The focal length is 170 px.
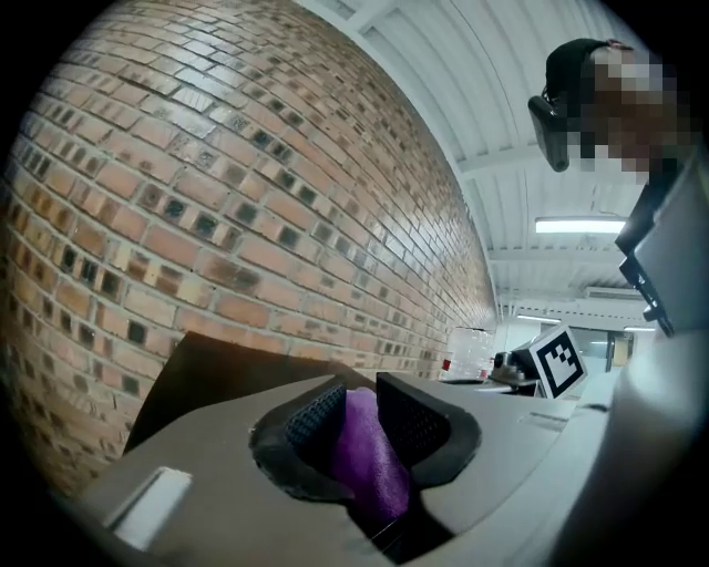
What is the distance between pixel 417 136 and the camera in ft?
2.389

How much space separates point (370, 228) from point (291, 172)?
11.31 inches

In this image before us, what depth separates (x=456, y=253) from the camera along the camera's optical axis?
1100 mm

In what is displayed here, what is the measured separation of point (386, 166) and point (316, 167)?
1.046ft

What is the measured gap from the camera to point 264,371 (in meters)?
0.243

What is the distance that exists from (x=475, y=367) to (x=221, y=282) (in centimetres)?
106.5

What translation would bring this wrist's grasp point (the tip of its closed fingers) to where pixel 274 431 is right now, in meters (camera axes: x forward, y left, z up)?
(-0.067, 0.037, 0.003)

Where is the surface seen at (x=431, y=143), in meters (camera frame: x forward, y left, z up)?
(0.847, -0.470, 0.922)

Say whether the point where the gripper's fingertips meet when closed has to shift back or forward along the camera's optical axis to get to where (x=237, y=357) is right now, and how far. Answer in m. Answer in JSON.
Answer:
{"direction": "forward", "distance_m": 0.135}

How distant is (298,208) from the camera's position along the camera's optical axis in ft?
1.220

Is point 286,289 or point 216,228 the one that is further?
point 286,289

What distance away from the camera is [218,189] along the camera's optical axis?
9.94 inches

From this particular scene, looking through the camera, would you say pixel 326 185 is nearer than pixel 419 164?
Yes

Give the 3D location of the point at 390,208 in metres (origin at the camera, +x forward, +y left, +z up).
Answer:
(0.592, -0.117, 0.286)

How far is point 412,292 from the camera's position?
2.355 feet

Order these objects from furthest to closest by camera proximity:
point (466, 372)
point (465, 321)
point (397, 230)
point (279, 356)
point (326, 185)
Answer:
1. point (465, 321)
2. point (466, 372)
3. point (397, 230)
4. point (326, 185)
5. point (279, 356)

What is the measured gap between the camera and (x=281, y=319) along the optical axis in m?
0.363

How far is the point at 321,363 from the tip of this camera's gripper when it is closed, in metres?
0.354

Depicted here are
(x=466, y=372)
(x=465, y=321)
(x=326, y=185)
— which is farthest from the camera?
(x=465, y=321)

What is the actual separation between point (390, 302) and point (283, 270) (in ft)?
1.313

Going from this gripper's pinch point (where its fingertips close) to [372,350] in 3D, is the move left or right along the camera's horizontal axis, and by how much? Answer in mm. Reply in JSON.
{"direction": "right", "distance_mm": 40}

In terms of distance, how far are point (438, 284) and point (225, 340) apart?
0.956 metres

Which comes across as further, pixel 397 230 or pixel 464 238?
pixel 464 238

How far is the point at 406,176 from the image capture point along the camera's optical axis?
65.5 cm

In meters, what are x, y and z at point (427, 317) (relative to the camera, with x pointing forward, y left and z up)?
(0.828, -0.353, -0.171)

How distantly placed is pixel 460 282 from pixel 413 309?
2.322 feet

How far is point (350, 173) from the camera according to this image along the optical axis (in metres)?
0.464
